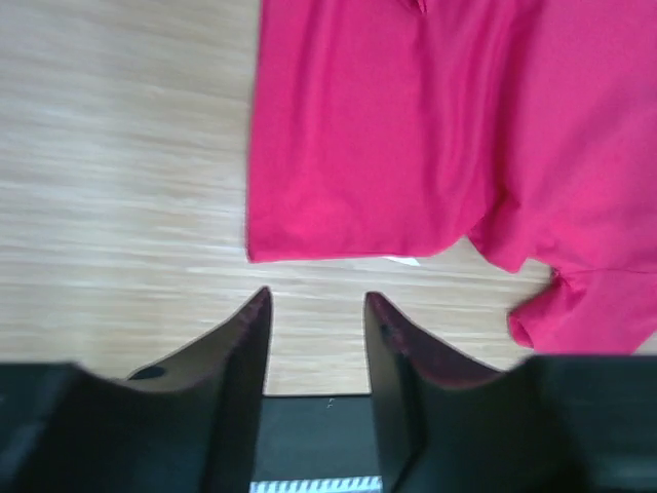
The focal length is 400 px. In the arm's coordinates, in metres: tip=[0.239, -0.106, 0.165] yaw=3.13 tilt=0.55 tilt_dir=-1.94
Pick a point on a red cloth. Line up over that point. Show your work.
Red cloth: at (421, 123)
Spot straight below the gripper: (277, 200)
Error right in the image ≈ 0.103 m
Error up in the image ≈ 0.052 m
Image right, in the arm's axes = (cos(yaw), sin(yaw)) = (cos(3.13), sin(3.13)) = (-1.000, 0.012)
Image up, in the arm's axes = (-sin(yaw), cos(yaw)) = (-0.012, -1.000)
Move = error right × image right + error up × image up = 0.103 × (-1.000, 0.012) + 0.052 × (-0.012, -1.000) = (-0.104, -0.051) m
Target = tip + move = (0.239, -0.106) + (-0.104, -0.051) = (0.135, -0.157) m
Distance to move = √((-0.104)² + (-0.051)²) = 0.116 m
Lined up to begin with (within 0.02 m)? 0.116 ≥ 0.02, so no
